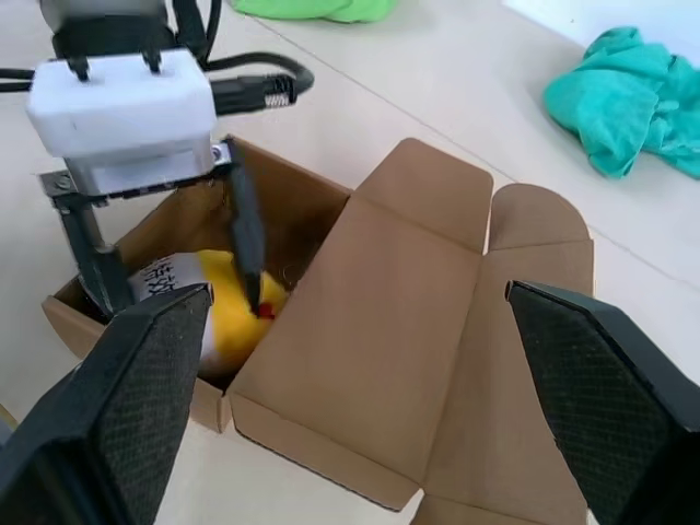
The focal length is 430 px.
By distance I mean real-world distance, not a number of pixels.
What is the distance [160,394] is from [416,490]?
0.132 m

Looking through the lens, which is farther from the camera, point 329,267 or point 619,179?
point 619,179

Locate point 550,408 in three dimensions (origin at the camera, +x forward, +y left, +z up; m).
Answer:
(0.083, -0.040, -0.028)

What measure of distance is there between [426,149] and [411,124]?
0.149 meters

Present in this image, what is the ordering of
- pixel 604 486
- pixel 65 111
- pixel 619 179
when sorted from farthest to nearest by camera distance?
pixel 619 179 > pixel 65 111 > pixel 604 486

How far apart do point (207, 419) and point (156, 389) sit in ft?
0.485

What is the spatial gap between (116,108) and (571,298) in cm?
12.1

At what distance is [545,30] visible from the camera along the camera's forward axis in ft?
2.116

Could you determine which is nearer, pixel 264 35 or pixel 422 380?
pixel 422 380

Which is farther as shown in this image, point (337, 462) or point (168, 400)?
point (337, 462)

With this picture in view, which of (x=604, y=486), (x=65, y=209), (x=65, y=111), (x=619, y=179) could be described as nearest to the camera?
(x=604, y=486)

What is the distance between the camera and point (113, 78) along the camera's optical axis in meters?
0.121

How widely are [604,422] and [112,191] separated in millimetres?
152

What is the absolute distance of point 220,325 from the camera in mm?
199

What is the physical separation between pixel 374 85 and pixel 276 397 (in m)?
0.380

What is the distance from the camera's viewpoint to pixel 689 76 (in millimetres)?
509

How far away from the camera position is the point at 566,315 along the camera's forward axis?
7.7 centimetres

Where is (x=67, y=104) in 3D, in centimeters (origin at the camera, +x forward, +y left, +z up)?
(11.1, 7.2, 4.2)

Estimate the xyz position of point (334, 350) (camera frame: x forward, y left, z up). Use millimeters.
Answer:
(193, 4, -39)

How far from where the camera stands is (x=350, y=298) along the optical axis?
214 millimetres

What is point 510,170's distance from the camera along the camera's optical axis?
16.58 inches

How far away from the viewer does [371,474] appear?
17.3cm

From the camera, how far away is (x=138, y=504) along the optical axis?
63mm
